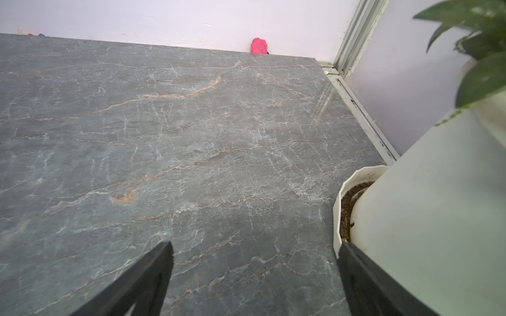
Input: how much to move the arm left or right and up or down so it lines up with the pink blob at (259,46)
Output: right 0.9 centimeters, up 11.2 centimeters
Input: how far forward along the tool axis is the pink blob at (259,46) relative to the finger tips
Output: approx. 37.9 centimeters
